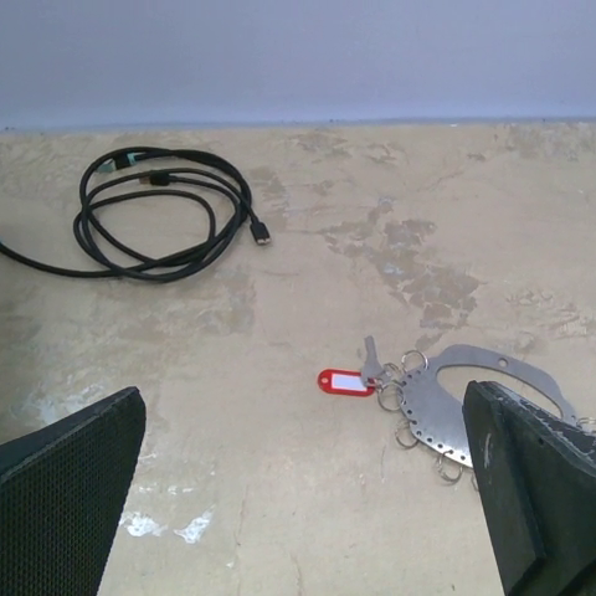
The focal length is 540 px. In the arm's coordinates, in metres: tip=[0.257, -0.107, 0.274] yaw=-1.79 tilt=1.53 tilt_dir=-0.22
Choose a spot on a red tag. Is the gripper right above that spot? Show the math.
Red tag: pixel (338, 381)
Spot straight below the gripper: (275, 589)
Offset right in the image ≈ 0.040 m
Offset up in the image ≈ 0.159 m
Image right, in the arm's axes = (cos(yaw), sin(yaw)) = (cos(-1.79), sin(-1.79)) = (-0.217, -0.976)
Image up, in the arm's axes = (-sin(yaw), cos(yaw)) = (0.976, -0.217)
Move = offset right × image right + offset up × image up = 0.040 × (-0.217, -0.976) + 0.159 × (0.976, -0.217) = (0.147, -0.074) m
Target = tip + move = (0.257, -0.107) + (0.147, -0.074) = (0.404, -0.181) m
Distance to move = √(0.147² + (-0.074)²) = 0.165 m
Lined up (within 0.02 m)? 0.165 ≥ 0.02, so no
